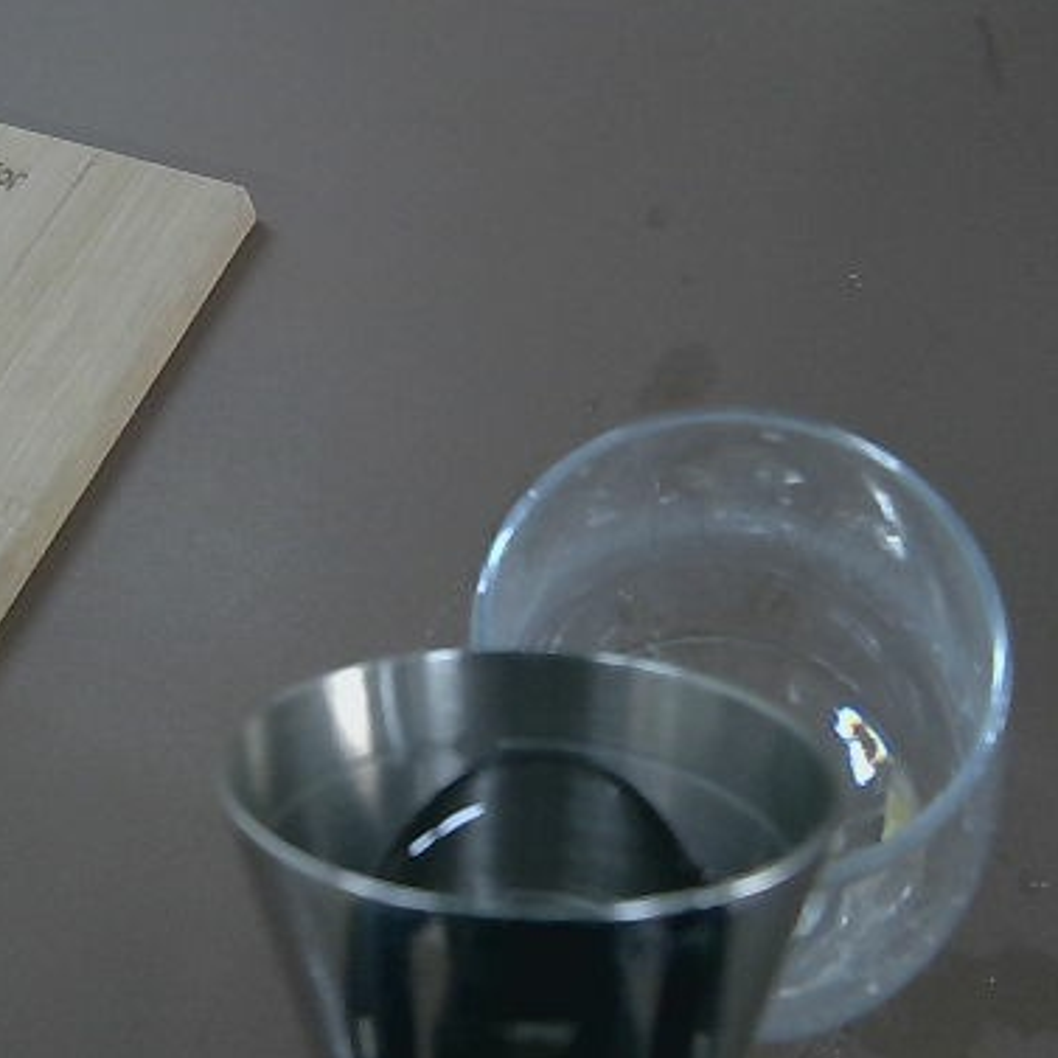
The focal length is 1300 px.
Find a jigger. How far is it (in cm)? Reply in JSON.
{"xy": [537, 865], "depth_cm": 19.2}
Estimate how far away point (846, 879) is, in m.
0.150
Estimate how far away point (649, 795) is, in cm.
19.2
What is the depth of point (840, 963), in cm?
17.0
